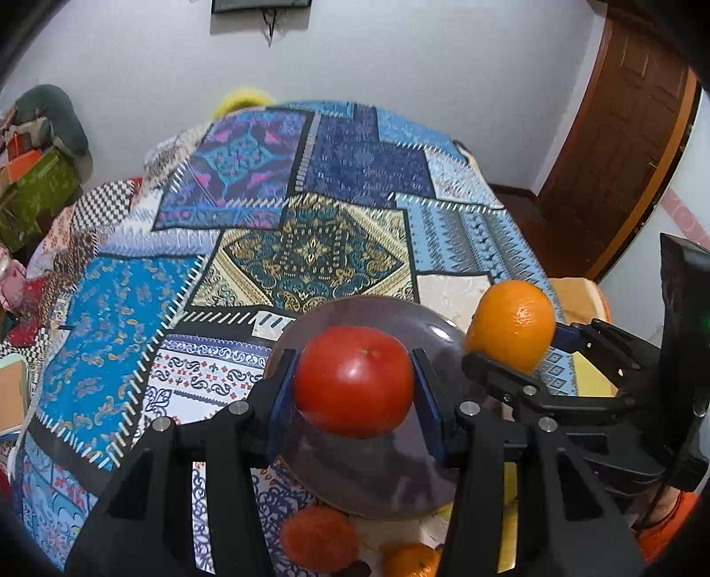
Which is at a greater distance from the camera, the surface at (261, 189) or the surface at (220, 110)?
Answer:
surface at (220, 110)
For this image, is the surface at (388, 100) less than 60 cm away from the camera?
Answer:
no
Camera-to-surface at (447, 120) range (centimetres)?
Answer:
126.1
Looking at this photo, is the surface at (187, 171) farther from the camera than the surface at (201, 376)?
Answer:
yes
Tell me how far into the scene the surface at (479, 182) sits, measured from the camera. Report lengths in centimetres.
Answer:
45.3
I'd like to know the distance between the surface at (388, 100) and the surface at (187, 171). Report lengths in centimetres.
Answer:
114.9
